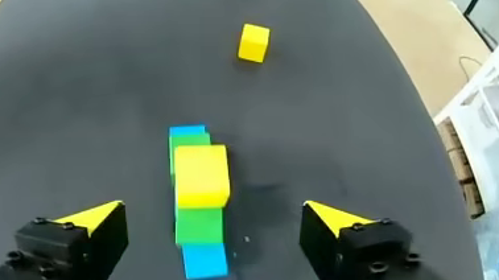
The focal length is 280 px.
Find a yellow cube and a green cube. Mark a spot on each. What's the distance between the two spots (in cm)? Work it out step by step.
Yellow cube: pixel (202, 172), depth ≈ 15.6 cm
Green cube: pixel (198, 225), depth ≈ 16.4 cm
Offset in the image plane ≈ 3.8 cm
Depth offset = 16.4 - 15.6 = 0.8 cm
Total distance = √(offset in the image plane² + depth offset²) = √(3.8² + 0.8²) = 3.9 cm
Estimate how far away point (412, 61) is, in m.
1.602
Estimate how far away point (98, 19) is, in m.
0.356
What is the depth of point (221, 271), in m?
0.174
